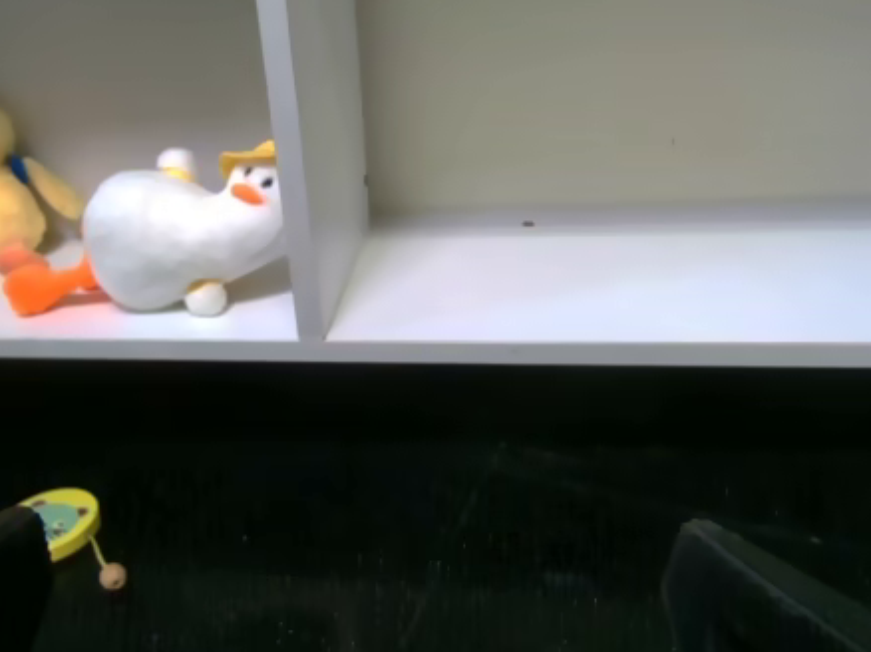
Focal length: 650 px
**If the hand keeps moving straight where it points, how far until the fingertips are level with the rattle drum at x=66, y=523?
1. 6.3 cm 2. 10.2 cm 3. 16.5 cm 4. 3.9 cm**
3. 16.5 cm

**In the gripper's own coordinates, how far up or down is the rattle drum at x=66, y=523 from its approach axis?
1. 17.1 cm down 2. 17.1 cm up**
1. 17.1 cm down

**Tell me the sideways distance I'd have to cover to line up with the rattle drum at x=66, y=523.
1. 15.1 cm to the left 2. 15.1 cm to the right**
1. 15.1 cm to the left

